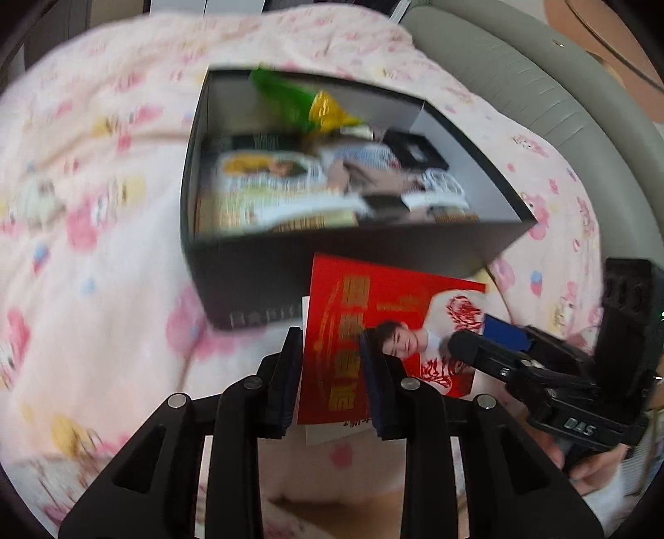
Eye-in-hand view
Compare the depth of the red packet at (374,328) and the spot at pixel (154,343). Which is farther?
The spot at pixel (154,343)
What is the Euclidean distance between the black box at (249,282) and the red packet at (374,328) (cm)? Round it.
7 cm
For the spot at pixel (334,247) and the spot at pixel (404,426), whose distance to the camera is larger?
The spot at pixel (334,247)
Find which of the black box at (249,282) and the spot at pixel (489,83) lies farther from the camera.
The spot at pixel (489,83)
